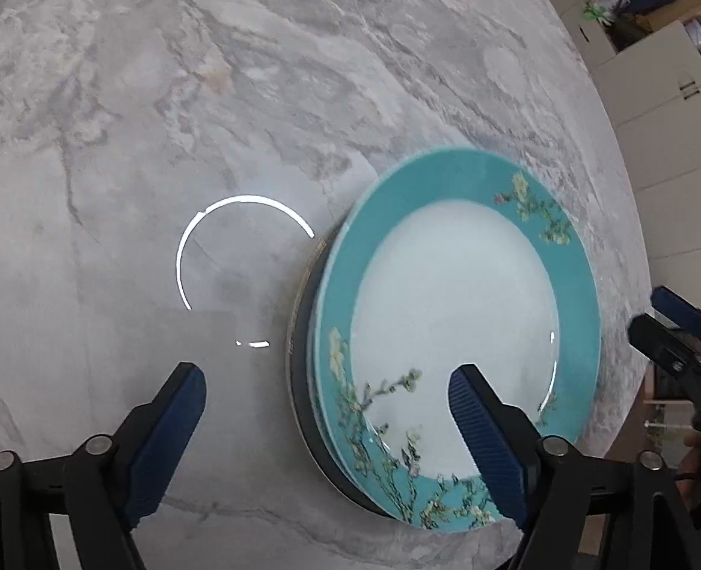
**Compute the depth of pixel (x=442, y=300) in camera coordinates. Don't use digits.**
Nineteen centimetres

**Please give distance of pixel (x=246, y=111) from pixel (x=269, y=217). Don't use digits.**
Six centimetres

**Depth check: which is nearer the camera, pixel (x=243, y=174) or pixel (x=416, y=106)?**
Pixel (x=243, y=174)

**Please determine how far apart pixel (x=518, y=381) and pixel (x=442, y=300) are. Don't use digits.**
Eight centimetres

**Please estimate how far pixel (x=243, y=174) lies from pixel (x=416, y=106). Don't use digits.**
Thirteen centimetres

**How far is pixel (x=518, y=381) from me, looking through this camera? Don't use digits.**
Twenty-one centimetres

